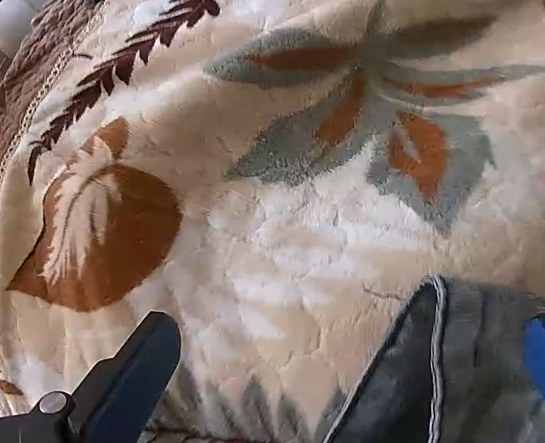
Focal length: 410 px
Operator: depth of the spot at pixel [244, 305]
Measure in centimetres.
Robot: Approx. 18.4 cm.
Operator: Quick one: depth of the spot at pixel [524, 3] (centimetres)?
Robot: Approx. 17.5 cm.
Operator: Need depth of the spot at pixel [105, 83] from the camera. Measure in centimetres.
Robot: Approx. 27.2 cm.
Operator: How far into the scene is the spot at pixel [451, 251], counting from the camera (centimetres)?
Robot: Approx. 15.5 cm.
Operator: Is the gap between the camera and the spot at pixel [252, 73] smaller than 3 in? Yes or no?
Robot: No.
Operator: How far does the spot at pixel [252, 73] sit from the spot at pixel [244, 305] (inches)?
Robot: Approx. 4.3 in.
